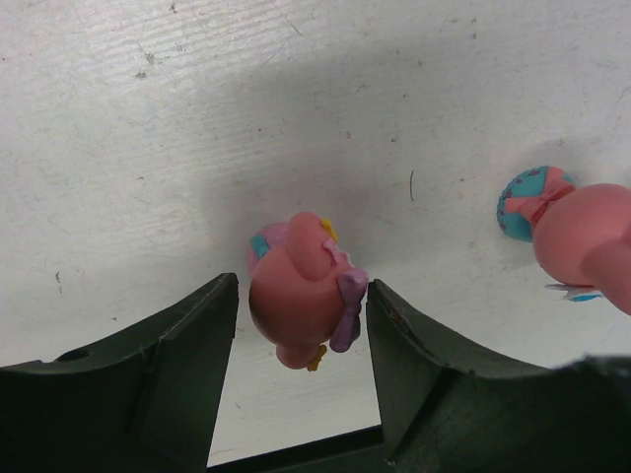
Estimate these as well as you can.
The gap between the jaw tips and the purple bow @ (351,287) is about 1 inch.
